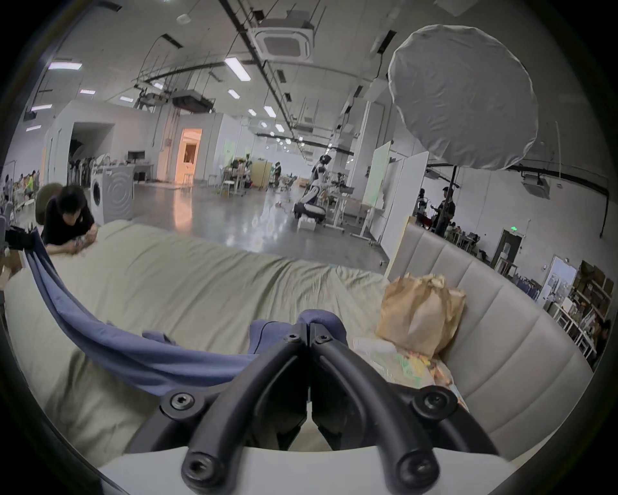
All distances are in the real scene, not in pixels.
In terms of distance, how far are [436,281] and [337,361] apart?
0.52m

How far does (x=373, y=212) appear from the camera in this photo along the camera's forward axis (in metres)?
4.09

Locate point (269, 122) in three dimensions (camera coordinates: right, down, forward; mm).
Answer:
(-1644, -5123, 6276)

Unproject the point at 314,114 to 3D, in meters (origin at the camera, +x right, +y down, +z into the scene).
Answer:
(0.204, -5.429, 6.168)

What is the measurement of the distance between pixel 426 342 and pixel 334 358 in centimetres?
54.8

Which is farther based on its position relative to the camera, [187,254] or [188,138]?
[188,138]

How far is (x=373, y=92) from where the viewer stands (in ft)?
10.12

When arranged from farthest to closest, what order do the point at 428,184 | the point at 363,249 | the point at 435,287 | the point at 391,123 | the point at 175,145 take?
the point at 428,184 > the point at 175,145 > the point at 391,123 > the point at 363,249 > the point at 435,287

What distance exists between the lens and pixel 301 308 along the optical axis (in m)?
0.63

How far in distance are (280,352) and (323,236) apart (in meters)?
3.27

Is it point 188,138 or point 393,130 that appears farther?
point 188,138

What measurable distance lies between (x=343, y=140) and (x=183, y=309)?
24.578ft

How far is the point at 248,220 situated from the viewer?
10.892ft

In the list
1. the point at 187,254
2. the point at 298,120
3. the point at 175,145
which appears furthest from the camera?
the point at 298,120

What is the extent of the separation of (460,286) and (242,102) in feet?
27.09

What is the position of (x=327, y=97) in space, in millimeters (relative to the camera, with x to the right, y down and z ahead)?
(657, -5508, 5234)

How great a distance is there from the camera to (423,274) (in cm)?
68.9

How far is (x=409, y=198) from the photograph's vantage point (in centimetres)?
239.4

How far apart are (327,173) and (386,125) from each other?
3183mm

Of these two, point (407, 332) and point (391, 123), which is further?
point (391, 123)

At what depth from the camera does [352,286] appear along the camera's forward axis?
2.778 ft

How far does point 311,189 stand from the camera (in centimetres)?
389.2

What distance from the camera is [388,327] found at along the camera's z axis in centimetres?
52.6
